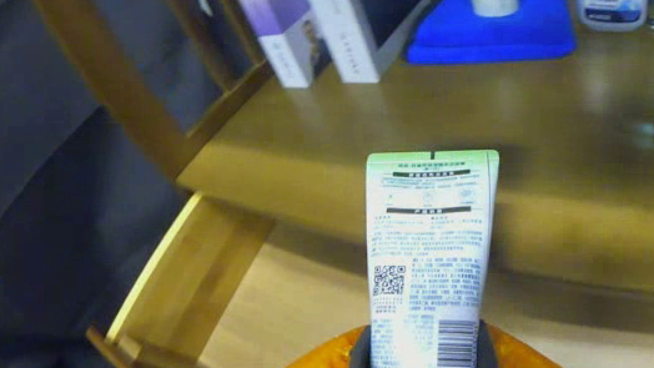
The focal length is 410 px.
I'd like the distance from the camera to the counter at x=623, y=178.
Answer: Somewhere near 183 mm.
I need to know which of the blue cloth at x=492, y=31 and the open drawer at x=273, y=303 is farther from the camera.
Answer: The more distant is the open drawer.
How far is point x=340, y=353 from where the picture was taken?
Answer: I'd say 122 mm.
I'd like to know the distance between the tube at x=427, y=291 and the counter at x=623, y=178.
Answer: About 152 mm apart.
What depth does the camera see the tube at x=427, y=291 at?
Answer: I'd estimate 120 mm.
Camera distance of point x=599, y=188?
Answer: That's 187 mm.
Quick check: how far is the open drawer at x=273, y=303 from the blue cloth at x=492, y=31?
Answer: About 331 mm apart.
